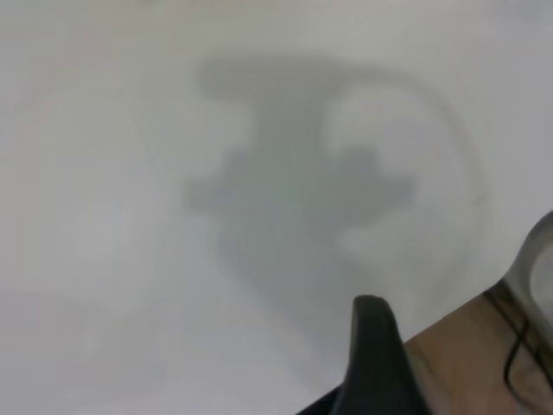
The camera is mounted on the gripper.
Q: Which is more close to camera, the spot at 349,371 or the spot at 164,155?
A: the spot at 349,371
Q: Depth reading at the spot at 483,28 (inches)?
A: 14.1 inches
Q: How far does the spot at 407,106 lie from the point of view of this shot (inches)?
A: 14.7 inches
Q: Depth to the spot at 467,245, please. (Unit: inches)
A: 15.6 inches
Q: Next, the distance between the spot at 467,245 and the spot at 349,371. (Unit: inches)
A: 12.9 inches
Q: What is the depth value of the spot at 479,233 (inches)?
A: 15.5 inches
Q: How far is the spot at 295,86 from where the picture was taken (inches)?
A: 14.7 inches
